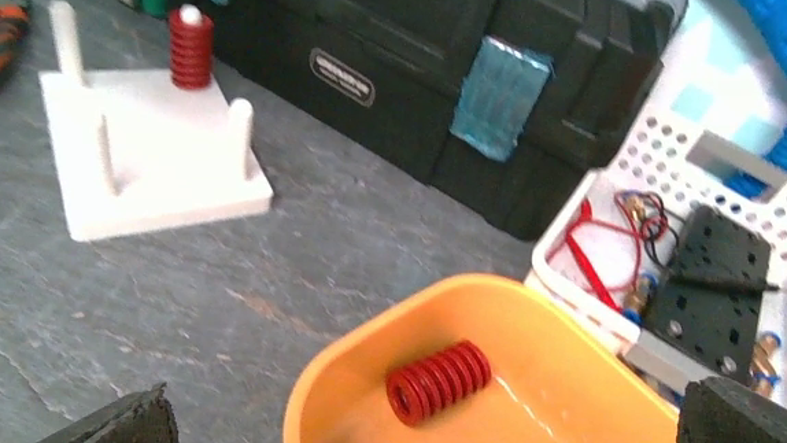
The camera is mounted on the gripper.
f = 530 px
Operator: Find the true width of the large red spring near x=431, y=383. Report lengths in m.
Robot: 0.027 metres
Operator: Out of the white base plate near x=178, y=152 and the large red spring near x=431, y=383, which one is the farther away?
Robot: The white base plate
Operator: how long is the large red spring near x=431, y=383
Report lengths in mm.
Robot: 56 millimetres
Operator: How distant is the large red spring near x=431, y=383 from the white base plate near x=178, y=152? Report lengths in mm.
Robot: 228 millimetres
